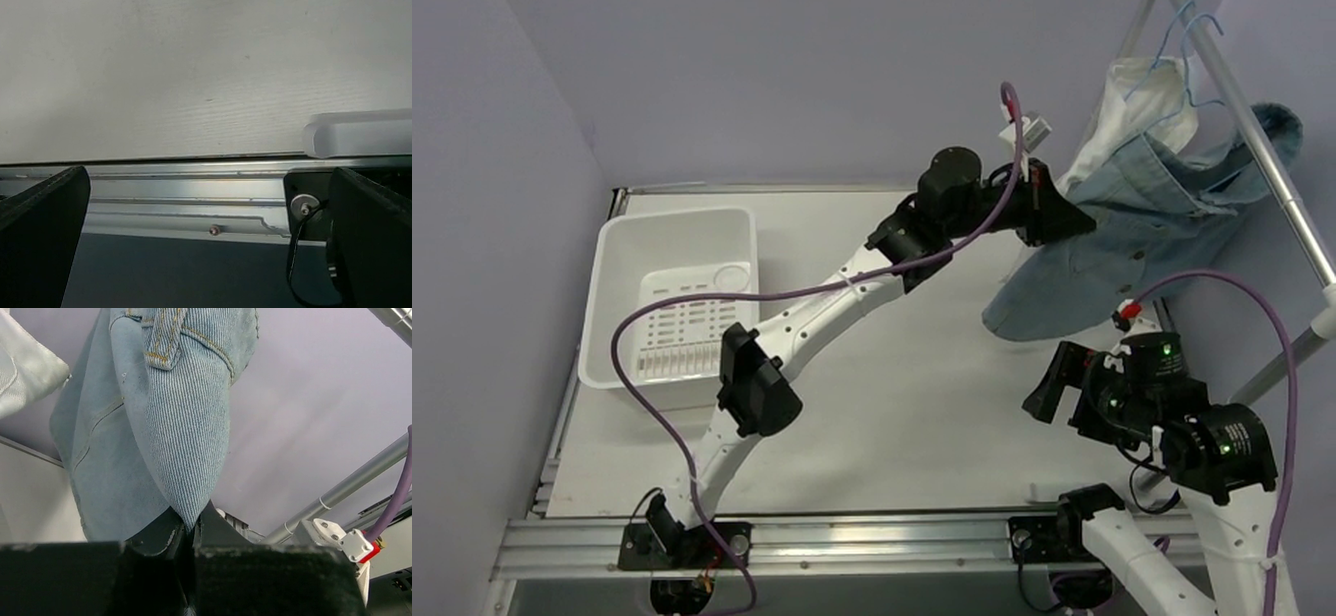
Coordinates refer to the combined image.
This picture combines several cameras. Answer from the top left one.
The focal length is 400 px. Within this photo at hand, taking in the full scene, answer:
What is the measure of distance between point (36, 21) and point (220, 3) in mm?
222

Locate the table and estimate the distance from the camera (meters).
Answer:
(191, 29), 0.371 meters

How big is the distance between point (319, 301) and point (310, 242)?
0.227 feet

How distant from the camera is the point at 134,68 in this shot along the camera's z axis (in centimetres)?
41.0

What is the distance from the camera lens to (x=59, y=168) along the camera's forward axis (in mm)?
498

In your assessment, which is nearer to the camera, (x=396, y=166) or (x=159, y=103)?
(x=396, y=166)

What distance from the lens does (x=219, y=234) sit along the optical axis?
0.44 m

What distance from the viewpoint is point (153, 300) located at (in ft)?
1.67

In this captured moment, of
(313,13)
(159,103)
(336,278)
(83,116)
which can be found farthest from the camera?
(83,116)

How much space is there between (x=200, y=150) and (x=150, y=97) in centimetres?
7.4

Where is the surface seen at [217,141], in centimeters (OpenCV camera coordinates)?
(1.2, -1.3, 40.0)

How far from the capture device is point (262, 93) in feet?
1.20

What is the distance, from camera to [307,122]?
36.0cm

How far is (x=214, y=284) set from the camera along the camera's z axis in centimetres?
46.2

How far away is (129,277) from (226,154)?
21.9cm

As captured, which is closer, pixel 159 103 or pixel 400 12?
pixel 400 12

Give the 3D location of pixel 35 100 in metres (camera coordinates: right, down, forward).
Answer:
(-0.206, -0.064, 0.478)

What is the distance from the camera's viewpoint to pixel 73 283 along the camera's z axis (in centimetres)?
55.8
